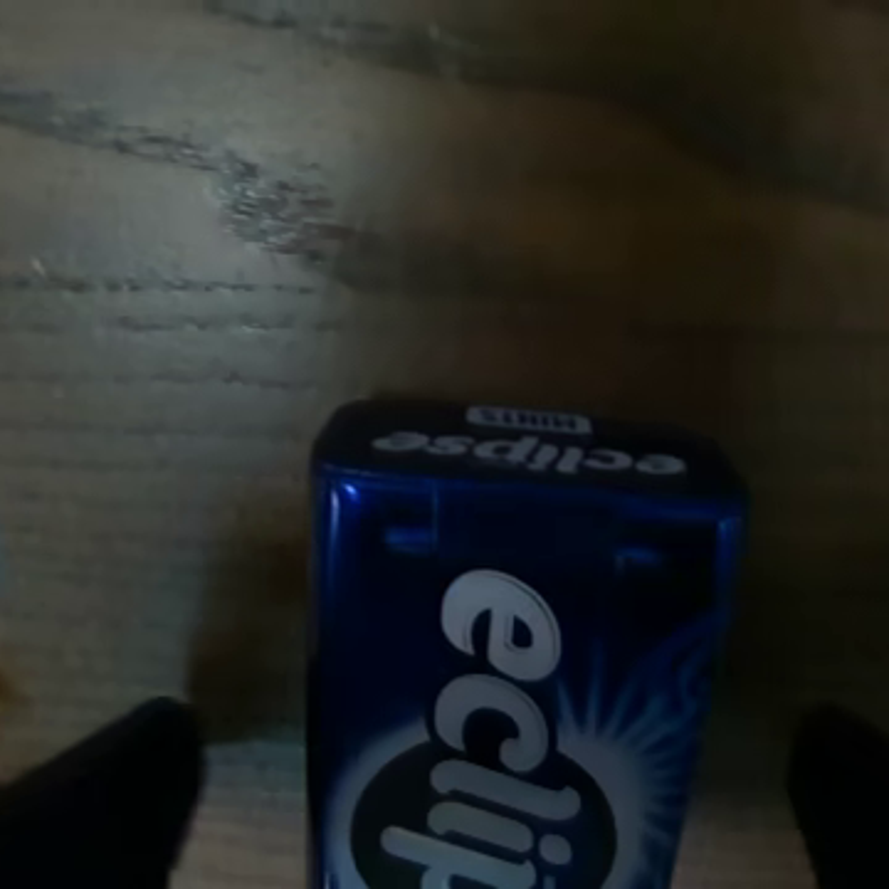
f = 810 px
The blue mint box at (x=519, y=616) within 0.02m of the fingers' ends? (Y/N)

N

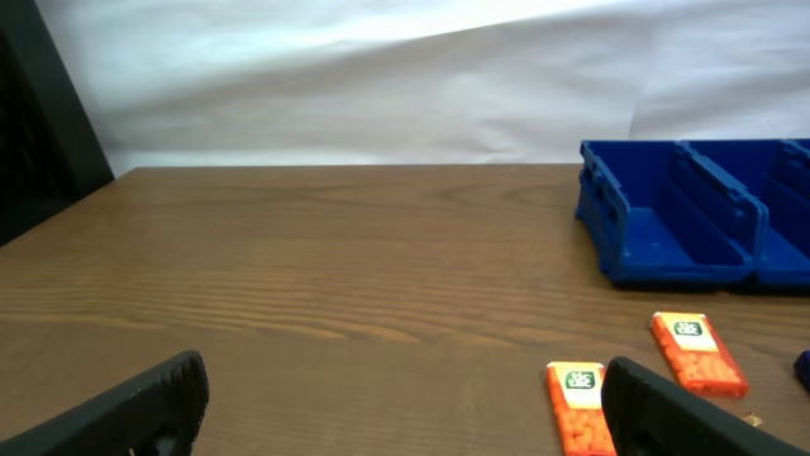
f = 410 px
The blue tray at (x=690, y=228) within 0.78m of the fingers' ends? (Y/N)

Y

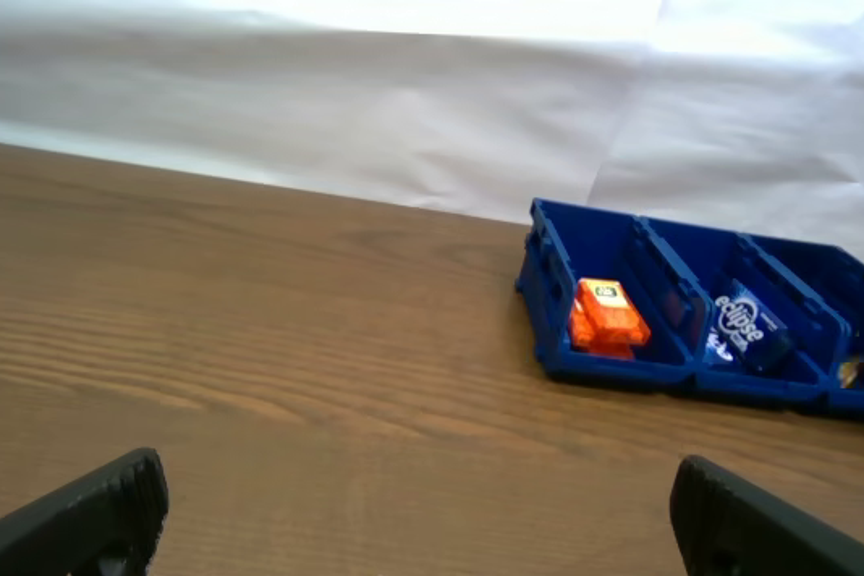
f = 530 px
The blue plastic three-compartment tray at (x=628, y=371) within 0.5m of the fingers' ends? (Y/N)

Y

